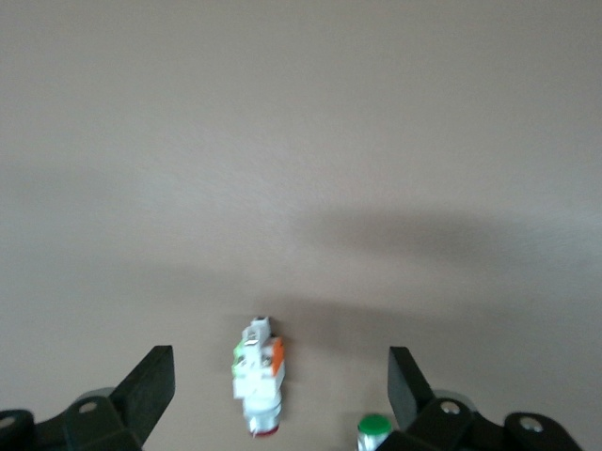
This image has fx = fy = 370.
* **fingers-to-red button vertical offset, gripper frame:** 5.0 cm down
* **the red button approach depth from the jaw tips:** 8.8 cm
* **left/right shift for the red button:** 2.1 cm left
